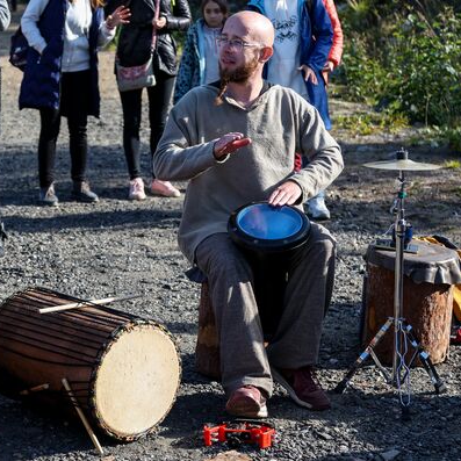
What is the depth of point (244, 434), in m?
4.28
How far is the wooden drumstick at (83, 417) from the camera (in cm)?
418.4
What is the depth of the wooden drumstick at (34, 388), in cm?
433.0
